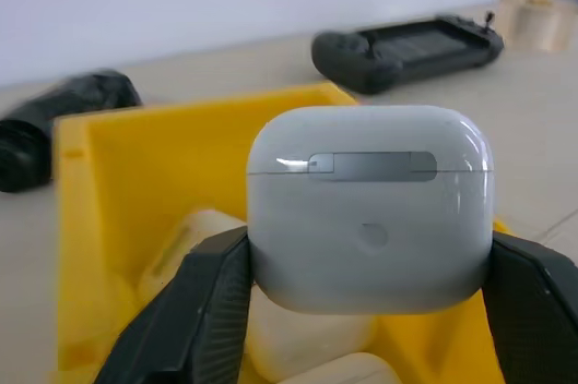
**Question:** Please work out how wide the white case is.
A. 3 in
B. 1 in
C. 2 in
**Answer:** C.

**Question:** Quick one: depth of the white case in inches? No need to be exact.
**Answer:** 3 in

